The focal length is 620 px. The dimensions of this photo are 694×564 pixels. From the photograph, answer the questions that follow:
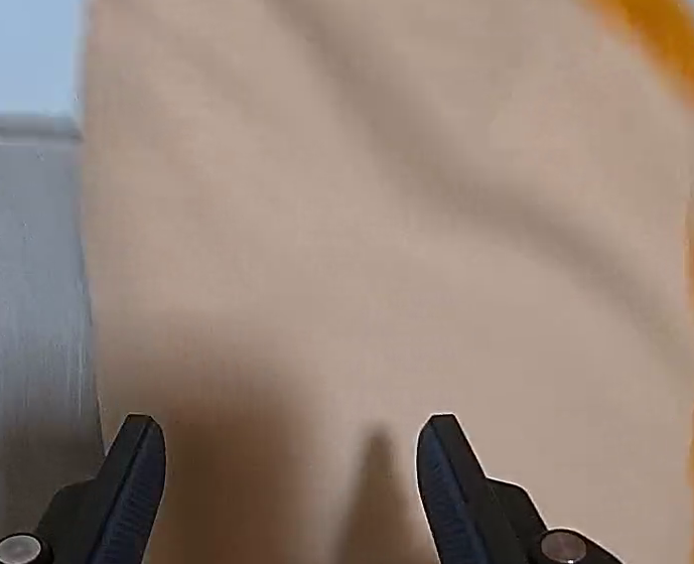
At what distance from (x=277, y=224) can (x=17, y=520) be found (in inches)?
4.88

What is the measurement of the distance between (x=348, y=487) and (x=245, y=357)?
0.04 metres

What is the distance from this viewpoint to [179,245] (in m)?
0.15

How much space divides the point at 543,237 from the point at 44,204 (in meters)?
0.16

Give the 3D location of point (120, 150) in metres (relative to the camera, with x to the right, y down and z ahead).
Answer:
(-0.059, -0.034, 0.153)

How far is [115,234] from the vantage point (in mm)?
150

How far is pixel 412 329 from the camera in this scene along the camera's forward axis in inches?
6.55

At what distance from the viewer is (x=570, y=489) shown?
18.5 centimetres

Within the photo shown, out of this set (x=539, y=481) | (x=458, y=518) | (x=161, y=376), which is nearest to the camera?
(x=458, y=518)

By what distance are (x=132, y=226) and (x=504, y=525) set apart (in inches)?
4.45

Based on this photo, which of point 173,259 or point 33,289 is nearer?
point 173,259

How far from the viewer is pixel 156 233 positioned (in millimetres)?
150

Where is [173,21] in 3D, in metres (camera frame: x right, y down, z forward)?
(-0.048, -0.073, 0.159)

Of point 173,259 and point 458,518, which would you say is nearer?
point 458,518

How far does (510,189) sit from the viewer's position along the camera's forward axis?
18.4cm

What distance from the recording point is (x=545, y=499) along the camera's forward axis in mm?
179

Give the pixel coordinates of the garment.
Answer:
[375, 149]

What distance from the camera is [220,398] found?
0.14 meters
